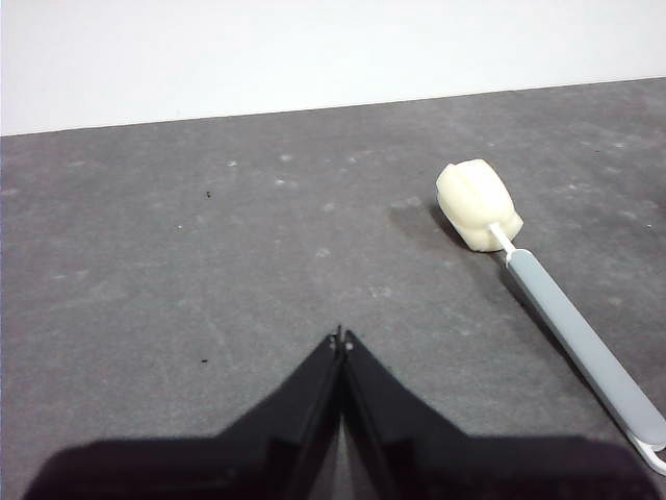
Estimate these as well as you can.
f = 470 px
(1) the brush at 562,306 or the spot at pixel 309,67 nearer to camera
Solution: The brush at 562,306.
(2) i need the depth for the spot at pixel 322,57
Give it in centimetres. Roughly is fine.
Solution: 69cm.
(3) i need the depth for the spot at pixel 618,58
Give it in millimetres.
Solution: 801mm.
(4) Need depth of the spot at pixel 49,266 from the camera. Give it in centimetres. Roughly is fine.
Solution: 38cm.
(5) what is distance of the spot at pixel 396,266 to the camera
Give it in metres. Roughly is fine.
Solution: 0.37m.
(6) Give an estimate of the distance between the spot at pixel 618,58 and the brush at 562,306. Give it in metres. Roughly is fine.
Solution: 0.70m.
